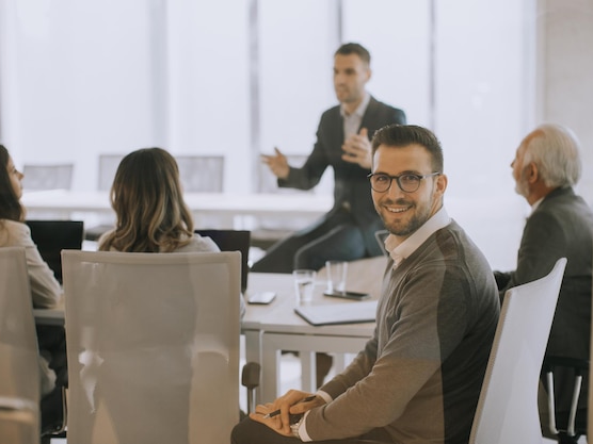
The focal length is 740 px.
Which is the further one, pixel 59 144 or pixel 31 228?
pixel 59 144

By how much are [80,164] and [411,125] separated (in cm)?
228

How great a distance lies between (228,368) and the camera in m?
1.64

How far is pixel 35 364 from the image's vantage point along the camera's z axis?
5.98 feet

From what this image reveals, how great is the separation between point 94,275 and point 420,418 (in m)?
0.74

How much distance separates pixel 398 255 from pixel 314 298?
66 centimetres

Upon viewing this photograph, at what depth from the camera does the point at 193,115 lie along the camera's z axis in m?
5.60

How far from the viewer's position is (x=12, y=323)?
1.77m

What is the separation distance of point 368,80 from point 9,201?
1.12 meters

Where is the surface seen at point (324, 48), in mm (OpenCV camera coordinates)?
(206, -1266, 5372)

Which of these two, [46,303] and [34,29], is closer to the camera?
[46,303]

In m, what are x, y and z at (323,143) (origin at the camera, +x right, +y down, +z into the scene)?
(0.09, -0.27, 2.51)

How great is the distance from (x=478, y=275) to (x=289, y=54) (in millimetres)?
4567

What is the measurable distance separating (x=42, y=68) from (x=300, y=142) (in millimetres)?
3546

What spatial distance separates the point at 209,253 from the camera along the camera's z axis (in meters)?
1.53

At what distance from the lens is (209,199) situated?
4.13 m

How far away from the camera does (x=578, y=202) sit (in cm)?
173

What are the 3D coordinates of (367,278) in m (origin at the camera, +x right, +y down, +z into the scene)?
(0.22, 0.18, 2.30)

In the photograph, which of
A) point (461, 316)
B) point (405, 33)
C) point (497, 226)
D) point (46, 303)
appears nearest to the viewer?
point (461, 316)

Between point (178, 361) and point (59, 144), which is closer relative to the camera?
point (178, 361)

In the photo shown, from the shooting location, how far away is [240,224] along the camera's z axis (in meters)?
4.03

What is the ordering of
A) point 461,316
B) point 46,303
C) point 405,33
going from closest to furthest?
point 461,316, point 46,303, point 405,33

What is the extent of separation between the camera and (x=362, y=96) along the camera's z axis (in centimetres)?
223
